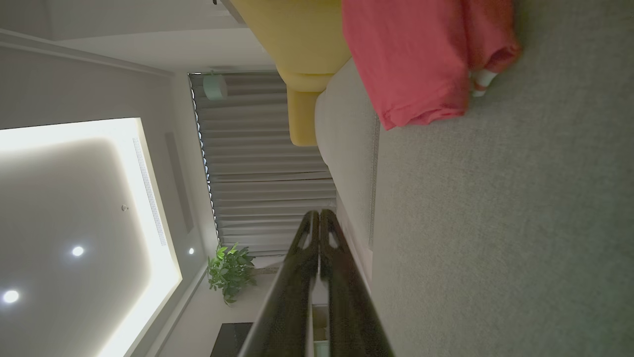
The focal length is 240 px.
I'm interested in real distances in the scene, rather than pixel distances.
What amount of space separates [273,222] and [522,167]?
4025mm

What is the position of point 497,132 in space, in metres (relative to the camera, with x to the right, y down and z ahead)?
(0.104, -0.038, 0.139)

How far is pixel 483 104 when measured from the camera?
149mm

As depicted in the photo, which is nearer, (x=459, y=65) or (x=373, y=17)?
(x=459, y=65)

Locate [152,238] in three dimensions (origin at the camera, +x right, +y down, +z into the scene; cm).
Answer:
(-208.6, 51.2, 304.7)

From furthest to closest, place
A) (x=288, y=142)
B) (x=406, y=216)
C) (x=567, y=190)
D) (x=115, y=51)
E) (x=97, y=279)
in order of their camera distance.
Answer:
(x=288, y=142), (x=97, y=279), (x=115, y=51), (x=406, y=216), (x=567, y=190)

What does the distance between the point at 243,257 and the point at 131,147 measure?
1912 millimetres

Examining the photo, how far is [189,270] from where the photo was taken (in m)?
3.69

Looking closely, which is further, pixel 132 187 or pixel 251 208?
pixel 251 208

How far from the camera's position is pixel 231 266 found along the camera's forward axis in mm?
3364

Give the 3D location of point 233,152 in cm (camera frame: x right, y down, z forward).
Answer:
(-125.5, -67.3, 362.5)

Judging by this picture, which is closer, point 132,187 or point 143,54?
point 143,54

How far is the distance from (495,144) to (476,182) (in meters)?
0.03

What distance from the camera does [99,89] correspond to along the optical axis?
2.14 m

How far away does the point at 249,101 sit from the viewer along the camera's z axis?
3.39 metres

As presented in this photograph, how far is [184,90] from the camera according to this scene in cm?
328.4

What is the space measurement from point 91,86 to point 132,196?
46.55 inches

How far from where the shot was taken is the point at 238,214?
3.97 meters

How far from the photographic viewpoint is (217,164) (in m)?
3.68

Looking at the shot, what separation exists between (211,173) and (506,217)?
13.130ft

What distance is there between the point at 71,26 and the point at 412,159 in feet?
7.62

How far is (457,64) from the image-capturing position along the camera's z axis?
5.16 inches

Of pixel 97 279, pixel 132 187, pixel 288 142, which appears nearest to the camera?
pixel 97 279
